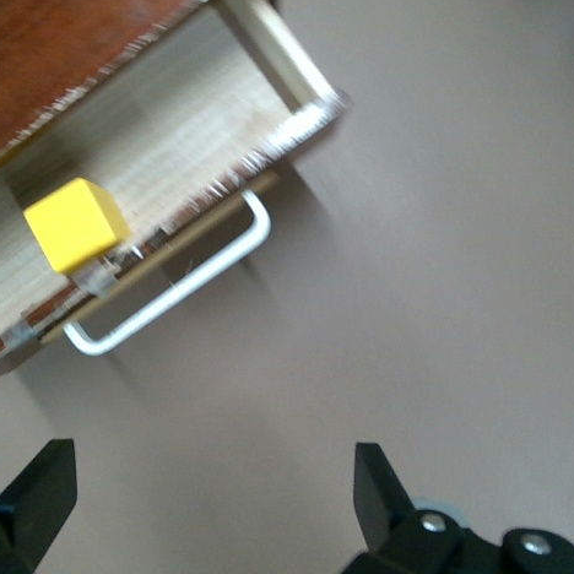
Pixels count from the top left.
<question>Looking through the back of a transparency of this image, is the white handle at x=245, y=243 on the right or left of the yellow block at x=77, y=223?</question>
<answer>left</answer>
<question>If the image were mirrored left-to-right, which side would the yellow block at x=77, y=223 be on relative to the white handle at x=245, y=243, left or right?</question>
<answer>right</answer>
